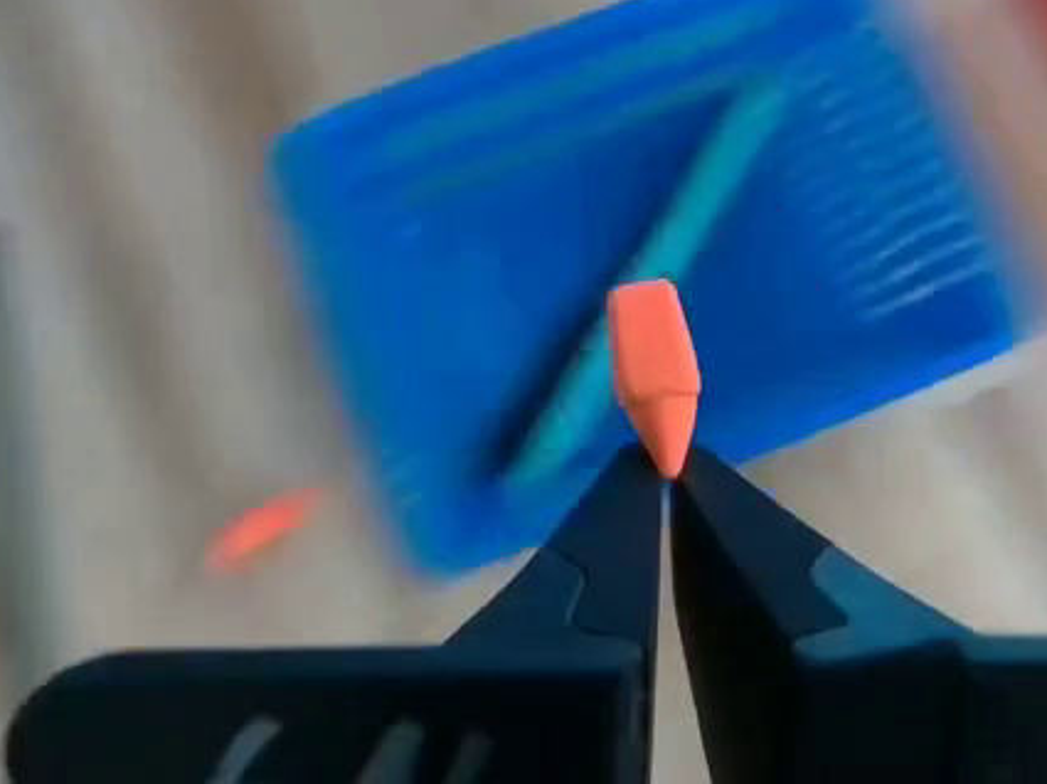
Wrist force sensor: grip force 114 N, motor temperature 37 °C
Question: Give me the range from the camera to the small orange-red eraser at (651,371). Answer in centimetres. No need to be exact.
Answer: approx. 10 cm

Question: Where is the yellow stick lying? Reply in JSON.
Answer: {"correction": "the stick is teal, not yellow", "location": "inside the bin"}

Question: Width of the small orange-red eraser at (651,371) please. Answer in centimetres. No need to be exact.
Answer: approx. 1 cm

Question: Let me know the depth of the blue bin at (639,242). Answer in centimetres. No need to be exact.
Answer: approx. 24 cm

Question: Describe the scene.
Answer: A dark gripper holds a small orange-red piece, like a pencil-cap eraser, at its tips. Below it is a blue bin with a teal stick lying inside. Another blurry orange-red object lies on the pale surface to the left of the bin.

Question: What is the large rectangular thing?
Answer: A blue plastic bin

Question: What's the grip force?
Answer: The grip force is 114 N.

